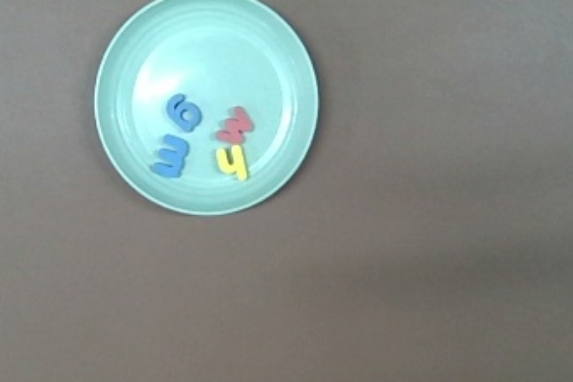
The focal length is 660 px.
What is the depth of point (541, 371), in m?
0.651
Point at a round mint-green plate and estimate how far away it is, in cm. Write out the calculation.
Pixel: (207, 83)
Edge pixels: (95, 101), (316, 101)
Apparent span = 316 - 95 = 221 px
Physical span ≈ 19.7 cm
Distance = focal length · physical span / apparent span = 660 · 19.7 / 221 = 58.8 cm
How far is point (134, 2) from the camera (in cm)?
59.0
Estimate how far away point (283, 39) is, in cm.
57.9
